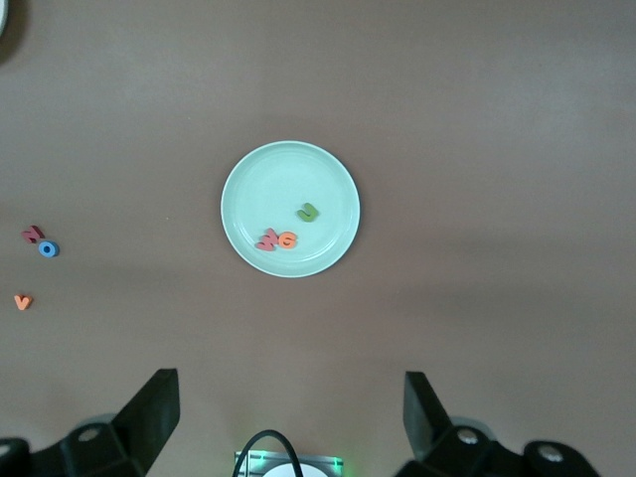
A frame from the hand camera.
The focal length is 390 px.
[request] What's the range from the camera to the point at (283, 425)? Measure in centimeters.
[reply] approximately 67.0 cm
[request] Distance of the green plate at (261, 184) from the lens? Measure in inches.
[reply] approximately 21.9 in
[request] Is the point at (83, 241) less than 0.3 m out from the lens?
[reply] nope
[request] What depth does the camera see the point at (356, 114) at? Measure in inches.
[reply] approximately 21.1 in
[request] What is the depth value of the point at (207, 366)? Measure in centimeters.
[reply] approximately 64.2 cm
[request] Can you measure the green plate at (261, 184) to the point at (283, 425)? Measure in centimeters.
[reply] approximately 42.2 cm
